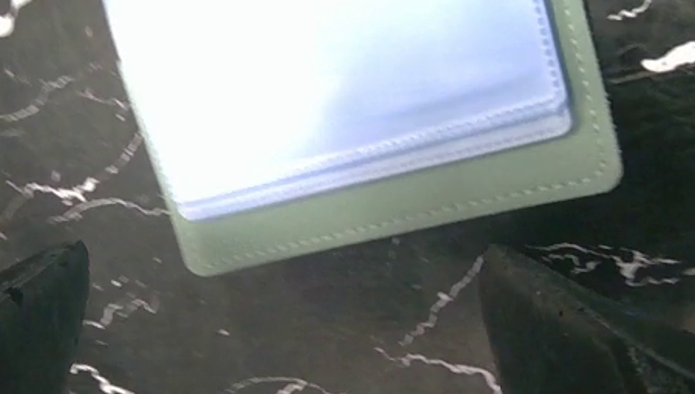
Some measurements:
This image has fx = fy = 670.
depth from camera for the spot at pixel [689, 169]
139 millimeters

Tell me whether the spot at pixel [388, 266] is closer to the camera than the spot at pixel [553, 56]. (yes/no)
No

Range to the card holder at [422, 209]?
160 millimeters

Please compute the straight-line distance between the spot at pixel [254, 50] and the card holder at [422, 209].
55 millimeters

what depth is the spot at pixel [541, 158] at
147 millimeters

Estimate how far from the lens the spot at pixel [175, 144] is.
174 millimeters

Depth reading at the spot at pixel [254, 50]?
158 millimeters

